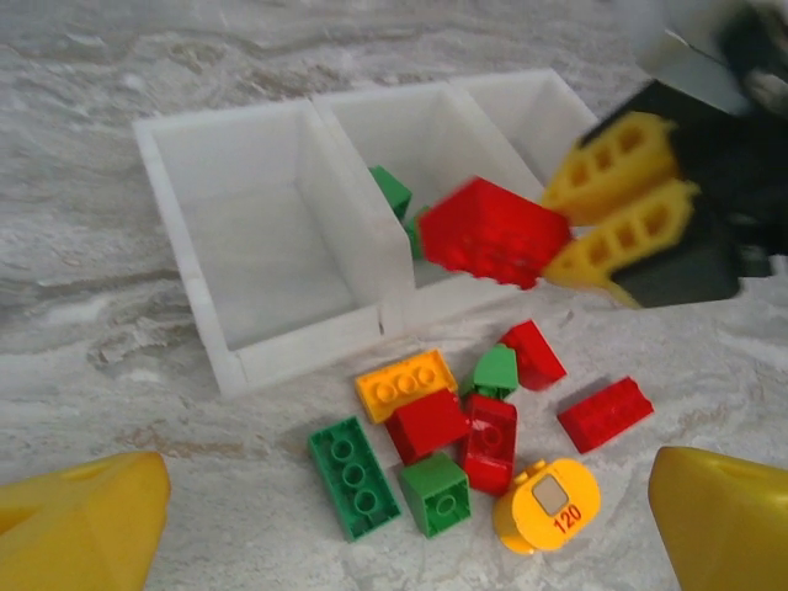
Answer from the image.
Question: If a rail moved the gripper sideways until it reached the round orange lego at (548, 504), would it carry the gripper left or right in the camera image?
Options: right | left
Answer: right

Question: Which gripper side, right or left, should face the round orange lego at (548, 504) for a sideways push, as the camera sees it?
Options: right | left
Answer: right

